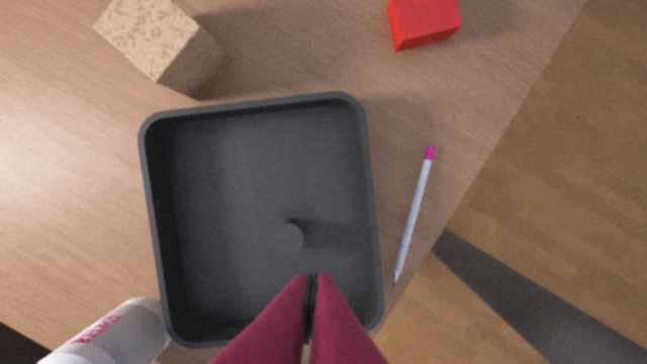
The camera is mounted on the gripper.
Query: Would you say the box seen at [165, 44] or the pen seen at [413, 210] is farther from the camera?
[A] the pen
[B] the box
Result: A
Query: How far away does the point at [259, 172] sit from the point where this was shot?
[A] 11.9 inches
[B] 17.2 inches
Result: A
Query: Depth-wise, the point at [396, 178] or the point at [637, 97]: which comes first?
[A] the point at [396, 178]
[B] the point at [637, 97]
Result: A
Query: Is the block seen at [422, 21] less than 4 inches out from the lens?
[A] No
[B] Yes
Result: A
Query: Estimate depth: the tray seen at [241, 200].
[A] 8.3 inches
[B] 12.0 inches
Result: B
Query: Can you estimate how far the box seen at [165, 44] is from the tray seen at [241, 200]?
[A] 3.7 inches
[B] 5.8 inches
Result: B
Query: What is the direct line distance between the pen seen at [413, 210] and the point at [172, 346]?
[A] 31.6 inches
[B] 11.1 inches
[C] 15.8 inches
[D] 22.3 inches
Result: B
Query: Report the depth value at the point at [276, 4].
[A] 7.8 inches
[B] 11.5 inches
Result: B
